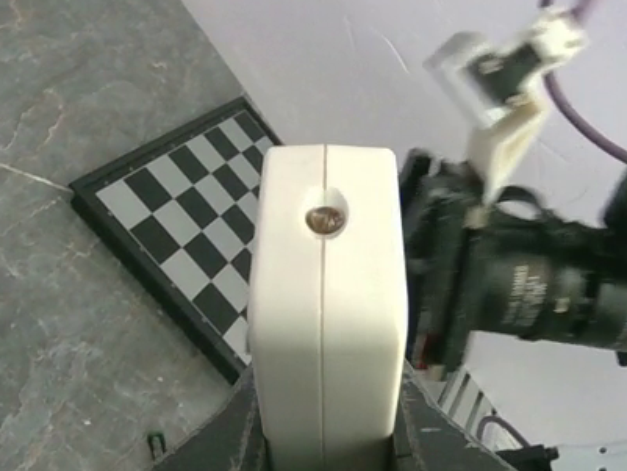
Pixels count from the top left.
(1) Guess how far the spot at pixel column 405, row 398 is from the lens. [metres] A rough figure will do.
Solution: Somewhere near 0.11 metres.
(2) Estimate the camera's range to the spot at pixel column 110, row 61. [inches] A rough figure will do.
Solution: The depth is 26 inches.
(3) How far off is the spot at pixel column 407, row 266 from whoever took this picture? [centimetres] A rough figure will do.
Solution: Close to 30 centimetres.
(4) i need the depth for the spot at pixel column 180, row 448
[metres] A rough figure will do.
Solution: Roughly 0.09 metres from the viewpoint.
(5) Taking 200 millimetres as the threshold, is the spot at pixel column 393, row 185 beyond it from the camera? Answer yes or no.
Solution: no
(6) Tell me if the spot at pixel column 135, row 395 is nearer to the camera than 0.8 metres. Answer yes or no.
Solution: yes
